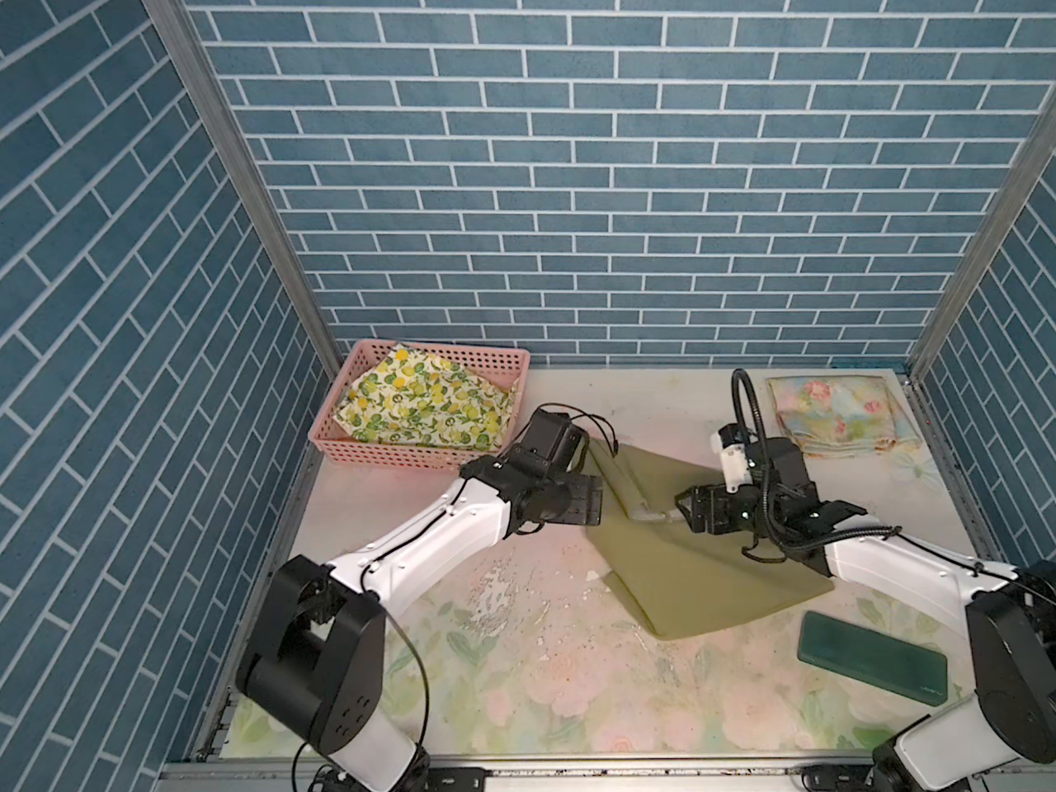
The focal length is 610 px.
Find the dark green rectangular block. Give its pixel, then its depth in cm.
(850, 650), 87.4 cm
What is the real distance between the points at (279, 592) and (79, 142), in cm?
57.6
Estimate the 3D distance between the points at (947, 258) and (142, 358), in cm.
124.0
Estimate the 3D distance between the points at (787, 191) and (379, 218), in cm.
67.5
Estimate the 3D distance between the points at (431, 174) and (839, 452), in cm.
84.1
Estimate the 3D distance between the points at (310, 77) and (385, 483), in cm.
62.4
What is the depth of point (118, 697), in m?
0.708
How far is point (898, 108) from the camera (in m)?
0.887
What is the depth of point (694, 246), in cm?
106.0
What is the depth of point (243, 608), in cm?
95.8
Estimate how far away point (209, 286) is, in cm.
87.6
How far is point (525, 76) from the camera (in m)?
0.847
